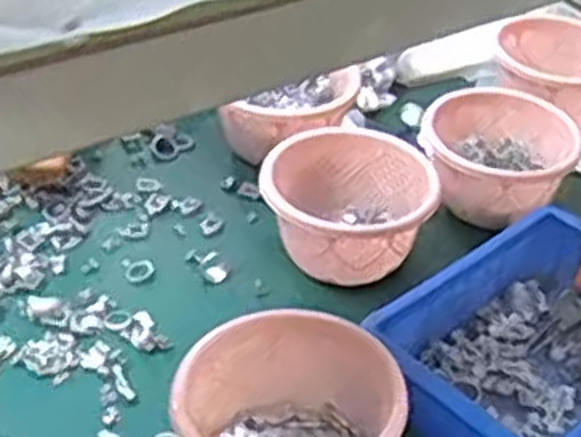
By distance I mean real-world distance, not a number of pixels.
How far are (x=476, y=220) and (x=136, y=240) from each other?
32.4 cm

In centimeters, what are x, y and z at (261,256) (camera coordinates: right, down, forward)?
(-2.4, 3.5, 88.9)

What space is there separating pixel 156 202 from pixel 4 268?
6.12 inches

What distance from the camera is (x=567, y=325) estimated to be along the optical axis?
2.623 feet

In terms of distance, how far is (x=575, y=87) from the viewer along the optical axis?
102.4 cm

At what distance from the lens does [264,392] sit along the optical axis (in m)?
0.737

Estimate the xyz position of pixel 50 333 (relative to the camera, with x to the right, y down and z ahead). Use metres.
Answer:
(-0.188, 0.092, 0.804)

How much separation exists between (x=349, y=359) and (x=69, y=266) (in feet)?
0.978

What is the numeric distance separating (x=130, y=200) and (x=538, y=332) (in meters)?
0.404

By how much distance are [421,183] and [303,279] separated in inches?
5.59

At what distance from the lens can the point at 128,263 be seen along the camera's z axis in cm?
87.7

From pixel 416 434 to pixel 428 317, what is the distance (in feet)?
0.363

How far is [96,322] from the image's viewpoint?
32.09 inches

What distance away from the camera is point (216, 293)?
0.852 meters

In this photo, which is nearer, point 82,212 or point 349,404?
point 349,404

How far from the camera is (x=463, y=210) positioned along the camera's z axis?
0.950m

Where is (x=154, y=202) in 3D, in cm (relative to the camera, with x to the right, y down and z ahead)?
(-12.7, -1.5, 95.0)

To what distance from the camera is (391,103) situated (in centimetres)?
113.6

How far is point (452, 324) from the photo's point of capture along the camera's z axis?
815 millimetres

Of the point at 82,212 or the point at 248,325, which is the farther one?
the point at 82,212
